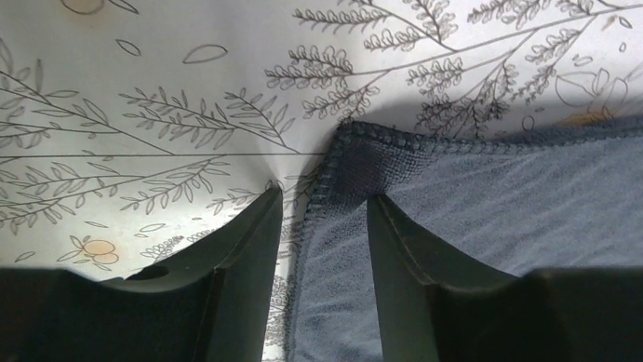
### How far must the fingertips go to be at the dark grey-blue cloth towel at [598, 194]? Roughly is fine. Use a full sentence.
Measured from the fingertips, the dark grey-blue cloth towel is 149 millimeters away.

